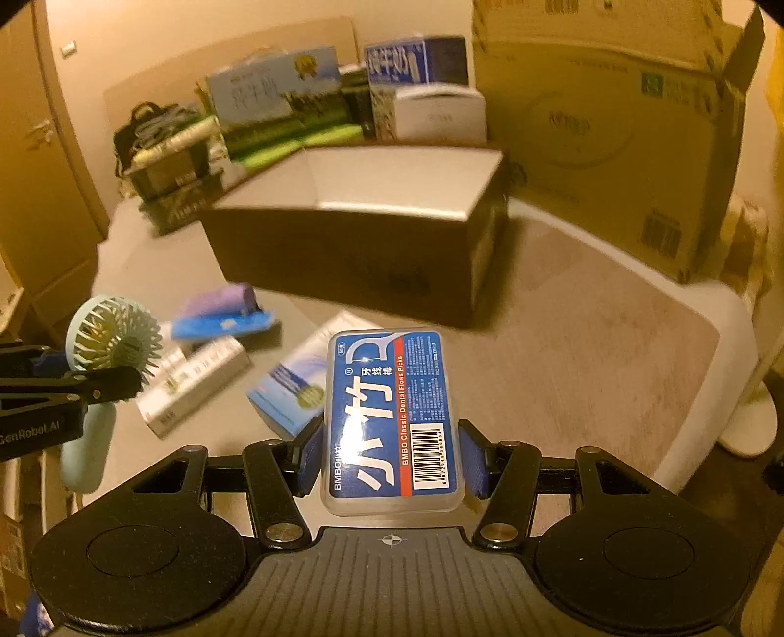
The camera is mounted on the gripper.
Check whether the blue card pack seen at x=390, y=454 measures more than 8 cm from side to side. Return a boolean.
False
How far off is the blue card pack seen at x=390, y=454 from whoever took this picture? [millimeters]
About 121 mm.
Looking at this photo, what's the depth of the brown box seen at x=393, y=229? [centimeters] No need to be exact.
About 30 cm.
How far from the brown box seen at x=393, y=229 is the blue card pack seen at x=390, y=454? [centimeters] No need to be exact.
About 23 cm.
